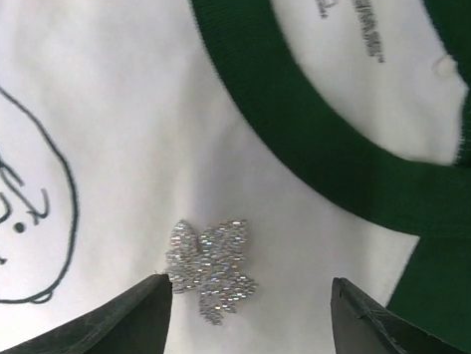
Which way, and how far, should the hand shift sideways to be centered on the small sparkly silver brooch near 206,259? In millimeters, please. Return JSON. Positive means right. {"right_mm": -17}
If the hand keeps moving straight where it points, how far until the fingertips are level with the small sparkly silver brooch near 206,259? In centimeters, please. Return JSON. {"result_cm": 1.7}
